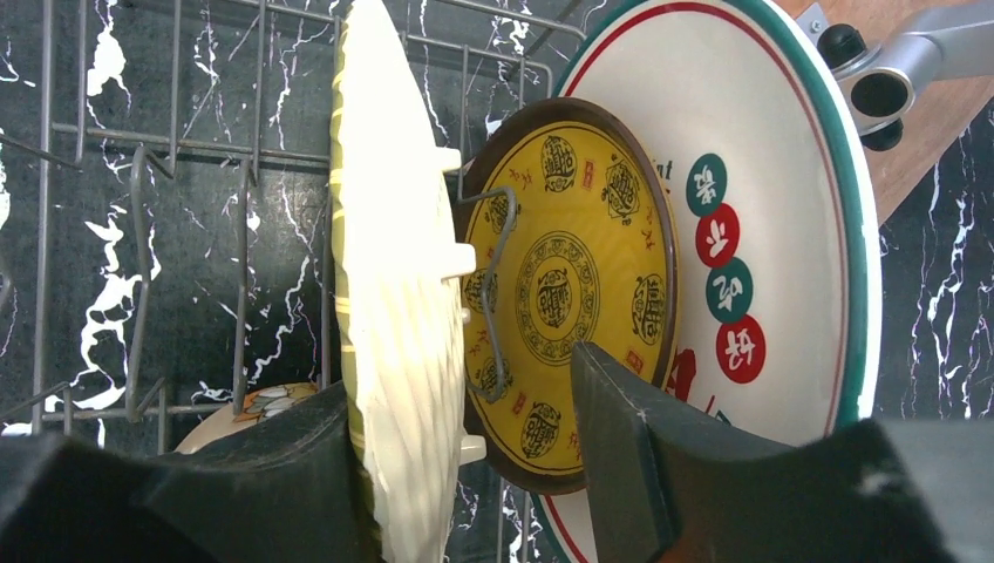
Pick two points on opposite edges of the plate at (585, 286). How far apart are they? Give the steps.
Actual span ≈ 13.9 cm
Edges: (569, 98), (573, 489)
Span in the image = √((573 - 569)² + (489 - 98)²) = 391 px
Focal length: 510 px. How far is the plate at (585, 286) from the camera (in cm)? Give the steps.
Distance from the camera = focal length · actual span / span in the image = 510 · 13.9 / 391 = 18.1 cm
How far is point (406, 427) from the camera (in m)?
0.092
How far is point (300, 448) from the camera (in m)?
0.073
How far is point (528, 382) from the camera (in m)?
0.208
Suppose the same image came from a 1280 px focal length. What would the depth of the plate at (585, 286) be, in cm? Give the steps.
Distance from the camera = focal length · actual span / span in the image = 1280 · 13.9 / 391 = 45.5 cm
